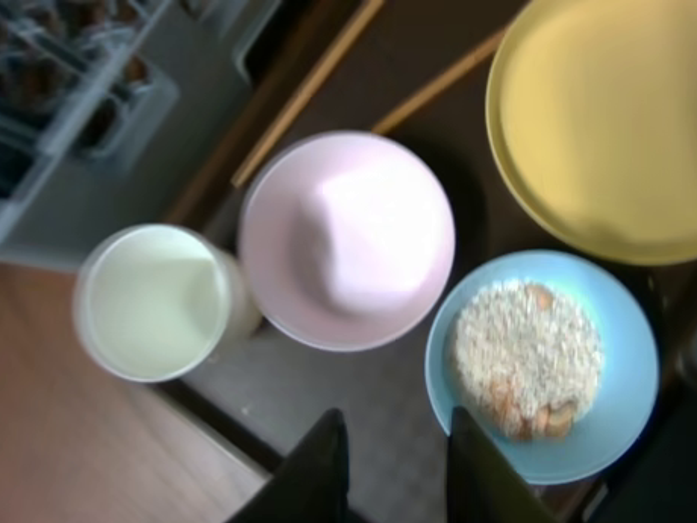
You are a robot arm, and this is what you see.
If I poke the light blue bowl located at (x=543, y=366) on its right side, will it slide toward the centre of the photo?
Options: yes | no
yes
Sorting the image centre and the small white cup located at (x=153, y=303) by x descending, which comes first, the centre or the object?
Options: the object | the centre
the centre
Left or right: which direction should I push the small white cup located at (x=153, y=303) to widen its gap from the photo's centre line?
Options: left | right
left
